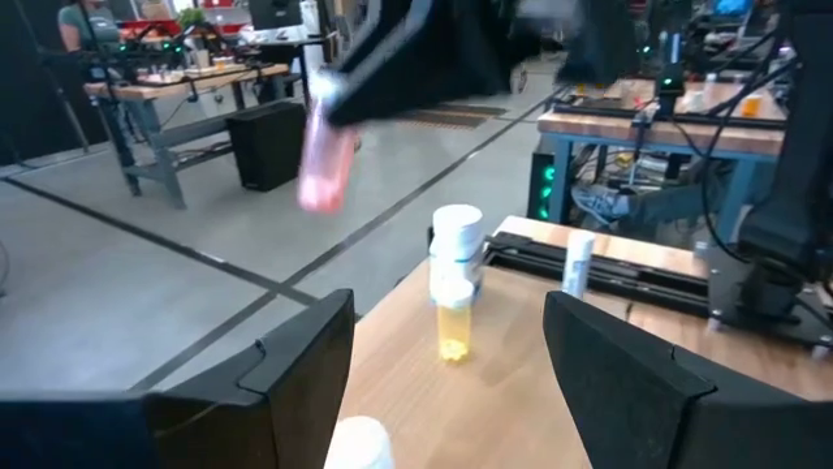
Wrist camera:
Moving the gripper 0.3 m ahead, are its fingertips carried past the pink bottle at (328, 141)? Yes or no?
yes
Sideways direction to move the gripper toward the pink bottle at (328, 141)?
left
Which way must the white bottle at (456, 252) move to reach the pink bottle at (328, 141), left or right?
left
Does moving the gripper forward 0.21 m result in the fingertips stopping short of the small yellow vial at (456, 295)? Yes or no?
no
